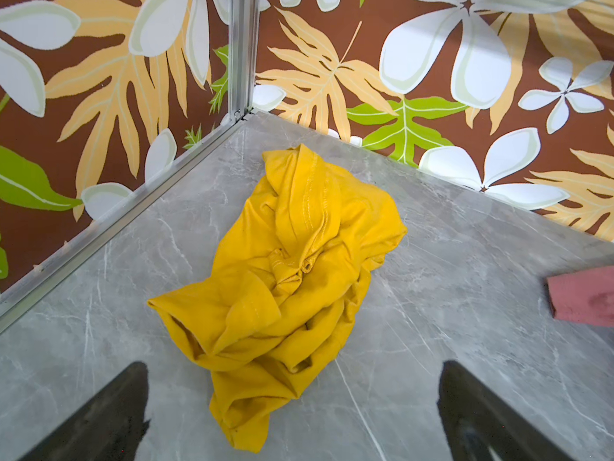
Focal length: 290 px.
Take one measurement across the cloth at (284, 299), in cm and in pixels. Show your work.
Actual size ≈ 15.2 cm
Endpoints: (218, 248), (342, 345)
Size in pixels = √((342 − 218)² + (345 − 248)²) = 157 px
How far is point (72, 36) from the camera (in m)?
0.270
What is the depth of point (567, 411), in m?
0.268
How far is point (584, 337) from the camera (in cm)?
32.6
